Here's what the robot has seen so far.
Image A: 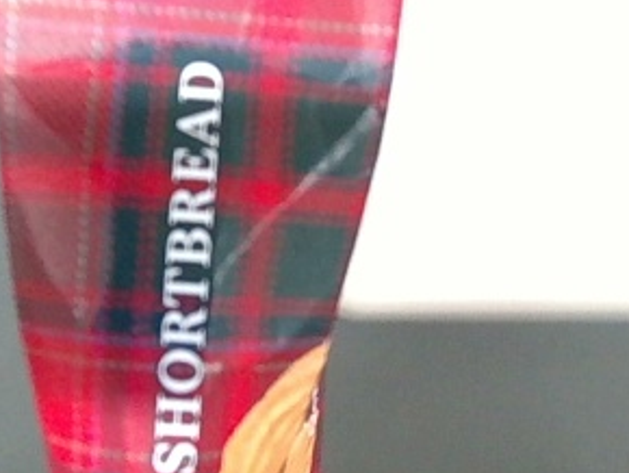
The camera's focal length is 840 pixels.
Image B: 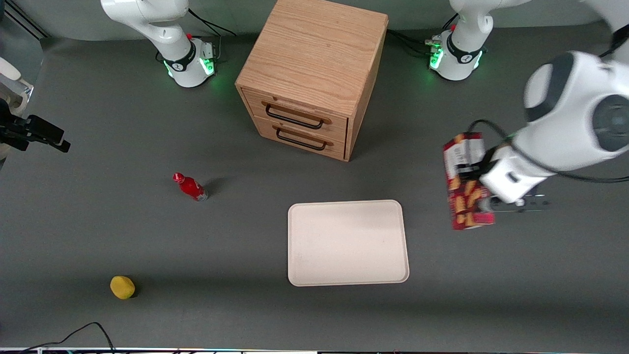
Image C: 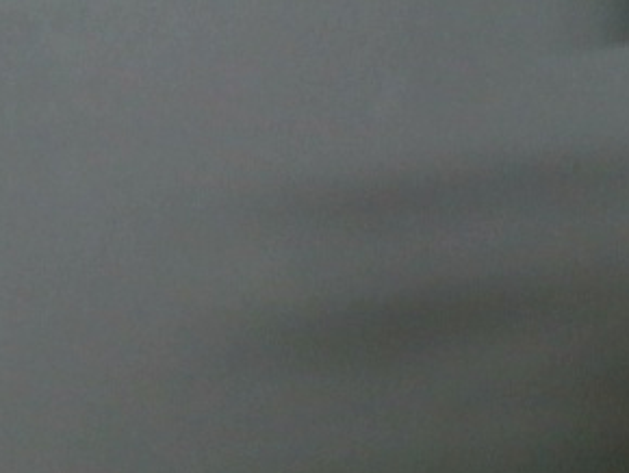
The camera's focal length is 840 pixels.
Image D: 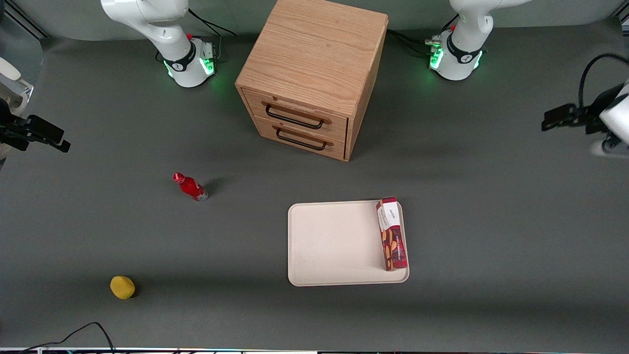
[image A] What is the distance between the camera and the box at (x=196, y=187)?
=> 0.076 metres.
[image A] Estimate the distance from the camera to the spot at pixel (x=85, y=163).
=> 0.074 metres.
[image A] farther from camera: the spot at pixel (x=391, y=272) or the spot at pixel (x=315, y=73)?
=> The spot at pixel (x=391, y=272).
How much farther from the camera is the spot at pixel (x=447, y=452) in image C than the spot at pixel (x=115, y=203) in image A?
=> 0.563 metres.
